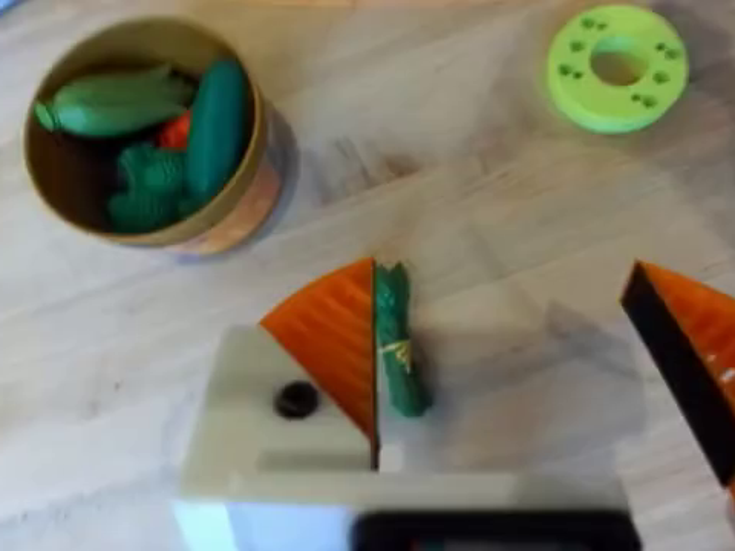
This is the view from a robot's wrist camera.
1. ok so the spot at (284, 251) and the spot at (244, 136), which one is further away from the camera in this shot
spot at (284, 251)
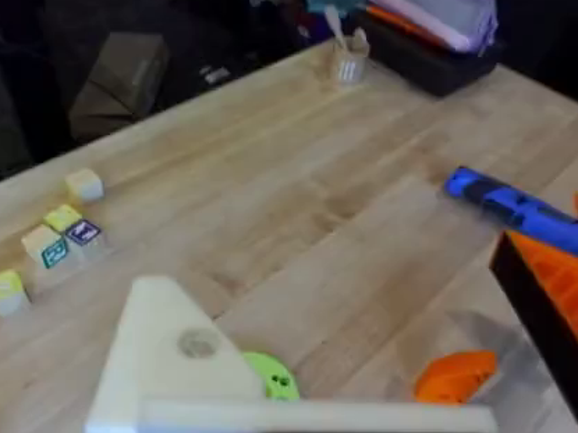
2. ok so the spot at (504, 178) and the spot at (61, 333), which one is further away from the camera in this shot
spot at (504, 178)
